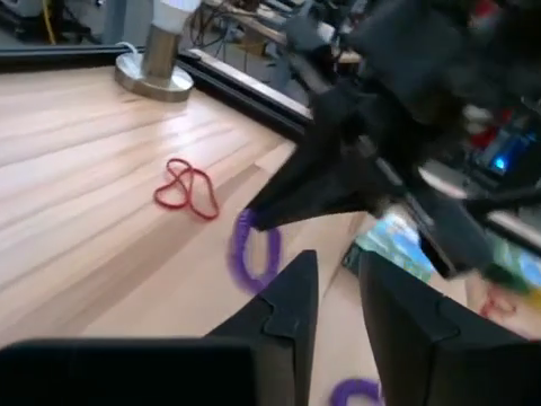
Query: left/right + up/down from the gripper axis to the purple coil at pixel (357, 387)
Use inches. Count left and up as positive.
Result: -0.9, -5.4
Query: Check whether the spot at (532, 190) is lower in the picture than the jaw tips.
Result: no
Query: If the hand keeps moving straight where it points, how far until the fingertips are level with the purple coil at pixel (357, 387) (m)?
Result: 0.087
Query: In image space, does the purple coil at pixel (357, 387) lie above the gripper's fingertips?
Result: no
